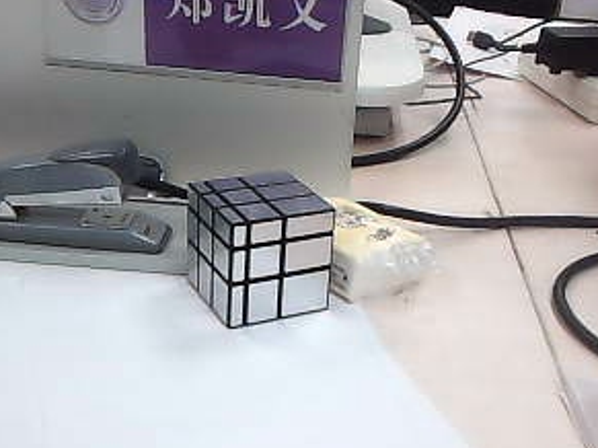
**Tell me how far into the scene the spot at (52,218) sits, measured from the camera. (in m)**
0.536

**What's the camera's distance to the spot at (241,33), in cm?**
56.6

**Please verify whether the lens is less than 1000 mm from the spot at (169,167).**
yep

